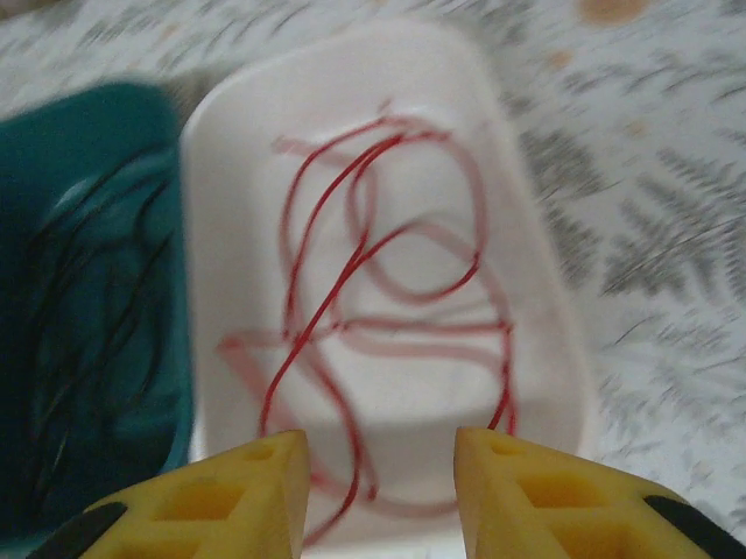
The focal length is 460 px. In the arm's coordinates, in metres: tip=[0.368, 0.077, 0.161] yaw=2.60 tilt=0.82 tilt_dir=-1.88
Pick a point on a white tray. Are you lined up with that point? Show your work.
White tray: pixel (311, 93)
Spot straight below the gripper: (449, 447)
Error right in the picture ~ -0.062 m
Error up in the picture ~ 0.195 m
Picture right, in the arm's axes = (cos(yaw), sin(yaw)) = (cos(2.60), sin(2.60)) = (-0.857, 0.516)
Picture up, in the arm's axes = (-sin(yaw), cos(yaw)) = (-0.516, -0.857)
Move = error right * picture right + error up * picture up = -0.062 * (-0.857, 0.516) + 0.195 * (-0.516, -0.857) = (-0.047, -0.199) m
New position = tip + move = (0.368, 0.077) + (-0.047, -0.199) = (0.321, -0.122) m
Distance to move = sqrt((-0.047)**2 + (-0.199)**2) = 0.204 m
Lined up (within 0.02 m)? 0.204 >= 0.02, so no
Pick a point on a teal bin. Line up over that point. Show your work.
Teal bin: pixel (97, 369)
Spot straight below the gripper: (449, 447)
Error right in the picture ~ -0.214 m
Error up in the picture ~ 0.047 m
Picture right, in the arm's axes = (cos(yaw), sin(yaw)) = (cos(2.60), sin(2.60)) = (-0.857, 0.516)
Picture up, in the arm's axes = (-sin(yaw), cos(yaw)) = (-0.516, -0.857)
Move = error right * picture right + error up * picture up = -0.214 * (-0.857, 0.516) + 0.047 * (-0.516, -0.857) = (0.159, -0.151) m
New position = tip + move = (0.368, 0.077) + (0.159, -0.151) = (0.527, -0.074) m
Distance to move = sqrt(0.159**2 + (-0.151)**2) = 0.219 m
Lined up already (within 0.02 m)? 0.219 >= 0.02, so no
